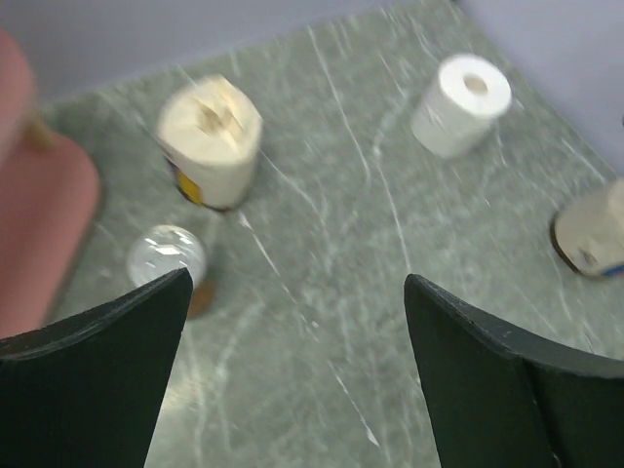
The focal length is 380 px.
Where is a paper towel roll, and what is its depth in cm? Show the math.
Pixel: (469, 95)
Endpoints: (433, 82), (488, 131)
Size in the image = sqrt((488 - 433)**2 + (131 - 82)**2) = 74 px
True size ~ 10.4 cm
Depth = focal length * true size / size in the image = 380 * 10.4 / 74 = 53.4 cm
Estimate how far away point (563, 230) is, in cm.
54.9
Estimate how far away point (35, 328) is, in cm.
39.2
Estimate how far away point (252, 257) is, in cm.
48.8
